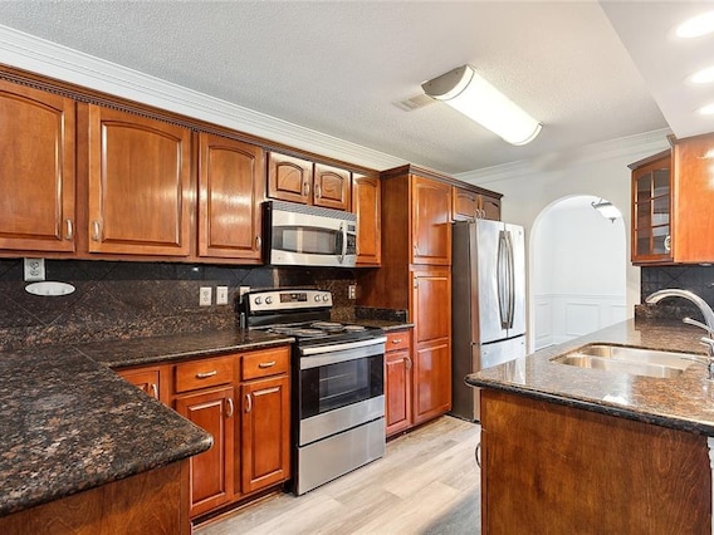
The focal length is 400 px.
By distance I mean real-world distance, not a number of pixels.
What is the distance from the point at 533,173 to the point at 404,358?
2.38 metres

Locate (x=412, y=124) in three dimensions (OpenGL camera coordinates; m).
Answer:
(0.43, 1.09, -3.08)

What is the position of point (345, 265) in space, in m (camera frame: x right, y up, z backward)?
(-0.09, 0.01, -3.03)

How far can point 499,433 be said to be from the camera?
1435 mm

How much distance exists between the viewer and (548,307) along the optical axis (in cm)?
668

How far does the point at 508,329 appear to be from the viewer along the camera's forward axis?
3689mm

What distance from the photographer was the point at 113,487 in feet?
2.52

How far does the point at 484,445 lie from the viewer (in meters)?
1.49

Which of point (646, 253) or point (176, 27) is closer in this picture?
point (176, 27)

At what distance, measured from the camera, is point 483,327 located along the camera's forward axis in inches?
136

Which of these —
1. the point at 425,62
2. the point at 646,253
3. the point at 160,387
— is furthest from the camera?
the point at 646,253

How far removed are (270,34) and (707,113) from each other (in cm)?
214

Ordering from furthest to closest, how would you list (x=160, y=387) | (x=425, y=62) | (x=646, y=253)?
(x=646, y=253) → (x=425, y=62) → (x=160, y=387)

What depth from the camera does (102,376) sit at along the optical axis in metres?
1.38

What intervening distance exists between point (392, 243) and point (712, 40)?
7.23 ft

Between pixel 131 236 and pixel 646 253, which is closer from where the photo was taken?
pixel 131 236

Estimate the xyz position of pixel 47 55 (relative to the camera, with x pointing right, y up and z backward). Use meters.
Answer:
(-1.57, 1.07, -1.96)

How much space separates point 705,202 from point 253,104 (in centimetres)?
280

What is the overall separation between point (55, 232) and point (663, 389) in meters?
2.48

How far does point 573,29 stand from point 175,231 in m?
2.24

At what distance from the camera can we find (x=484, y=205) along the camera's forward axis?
4.06 m

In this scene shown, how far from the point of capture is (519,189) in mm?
4207

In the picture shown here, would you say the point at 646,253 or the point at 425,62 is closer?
the point at 425,62
